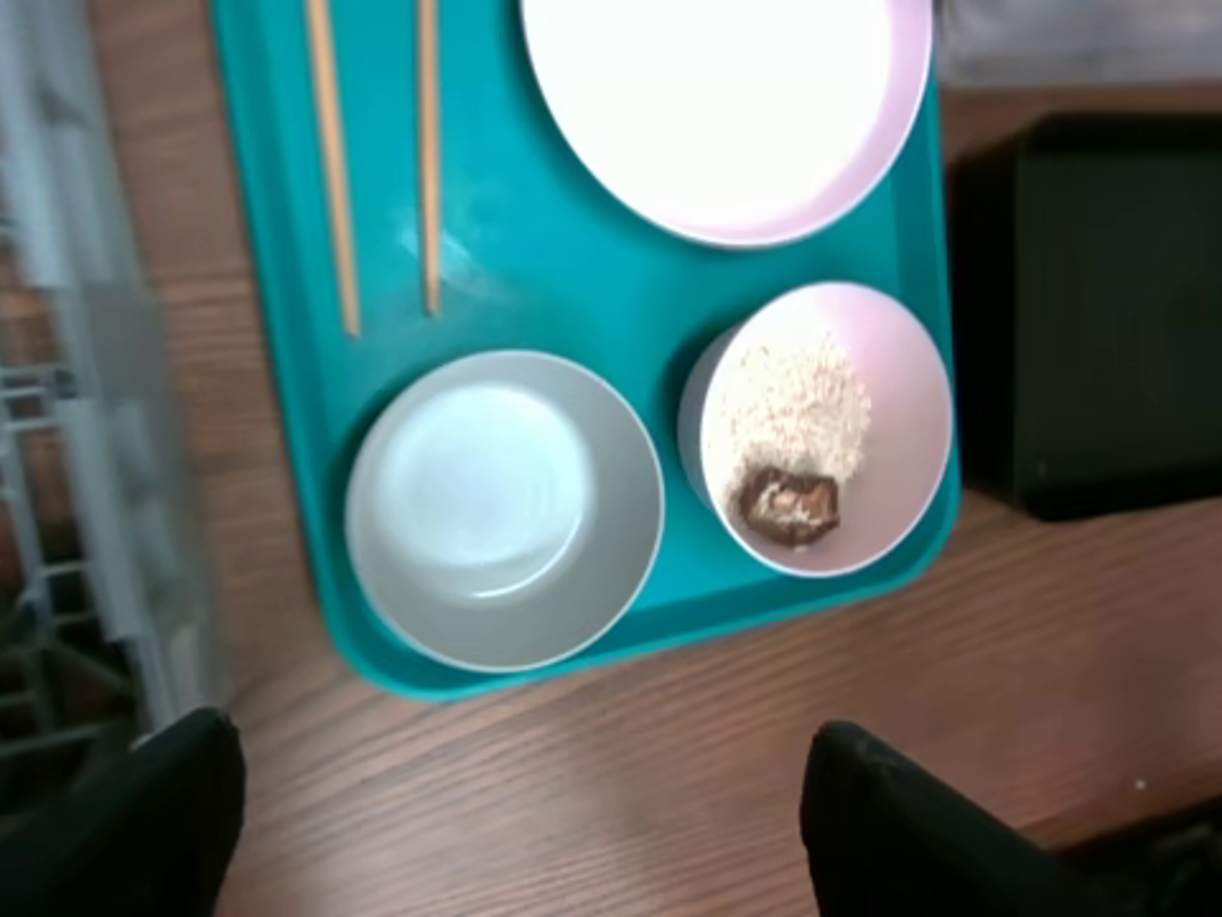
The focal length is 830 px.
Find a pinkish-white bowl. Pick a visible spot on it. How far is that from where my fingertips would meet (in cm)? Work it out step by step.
Where the fingertips would meet: at (518, 753), depth ≈ 9.5 cm
Pinkish-white bowl: at (894, 357), depth ≈ 36.3 cm
Ahead = object depth - fingertip depth = 36.3 - 9.5 = 26.8 cm
Right of the fingertips ≈ 16.3 cm
Down from the fingertips ≈ -7.9 cm
Total distance = sqrt(ahead^2 + right^2 + down^2) = sqrt(26.8^2 + 16.3^2 + (-7.9)^2) = 32.3 cm
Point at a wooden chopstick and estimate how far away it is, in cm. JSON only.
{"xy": [324, 67], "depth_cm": 31.0}
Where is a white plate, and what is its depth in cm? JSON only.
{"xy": [737, 103], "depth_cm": 35.5}
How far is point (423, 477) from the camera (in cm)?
33.7
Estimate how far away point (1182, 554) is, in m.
0.466
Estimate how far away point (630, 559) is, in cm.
32.9
